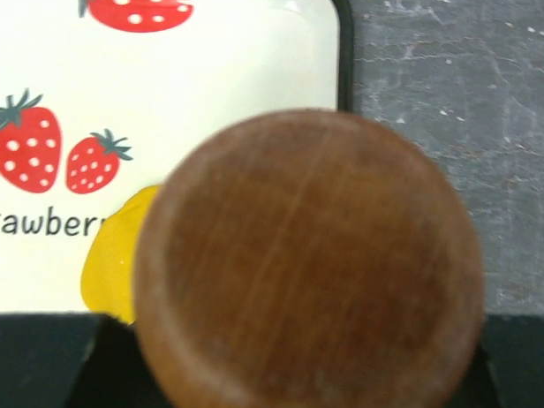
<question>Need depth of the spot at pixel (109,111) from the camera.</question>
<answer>23.9 centimetres or so.</answer>
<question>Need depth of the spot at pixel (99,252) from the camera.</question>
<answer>22.7 centimetres or so.</answer>
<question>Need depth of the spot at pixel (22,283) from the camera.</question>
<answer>23.0 centimetres or so.</answer>
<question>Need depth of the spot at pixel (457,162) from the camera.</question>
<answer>21.6 centimetres or so.</answer>
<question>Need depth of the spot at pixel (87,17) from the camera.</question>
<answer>24.8 centimetres or so.</answer>
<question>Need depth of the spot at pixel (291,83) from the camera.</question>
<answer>22.9 centimetres or so.</answer>
